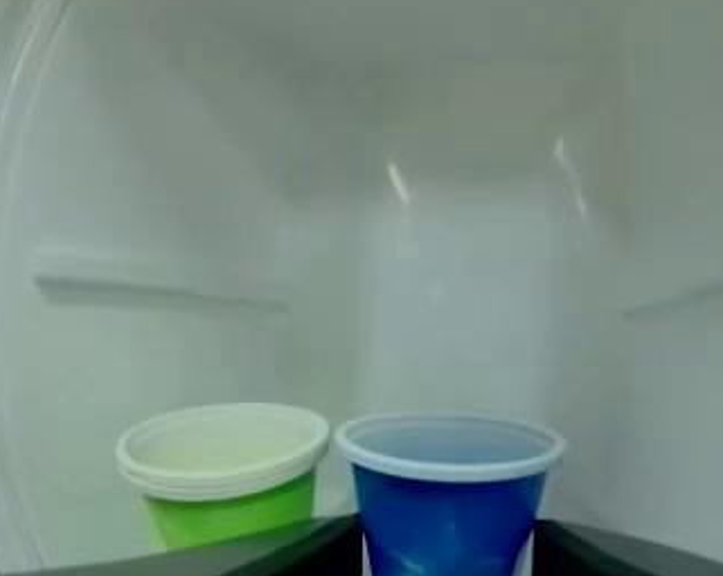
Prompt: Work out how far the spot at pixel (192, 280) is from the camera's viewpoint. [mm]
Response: ~176 mm.

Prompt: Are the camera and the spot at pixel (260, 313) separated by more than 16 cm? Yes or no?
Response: Yes.

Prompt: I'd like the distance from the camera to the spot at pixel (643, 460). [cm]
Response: ~9.7 cm.

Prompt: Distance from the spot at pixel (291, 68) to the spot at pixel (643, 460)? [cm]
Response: ~29.1 cm.

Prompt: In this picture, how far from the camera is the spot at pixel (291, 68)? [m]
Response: ~0.214 m.

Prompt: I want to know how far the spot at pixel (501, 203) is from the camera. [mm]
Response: ~157 mm.

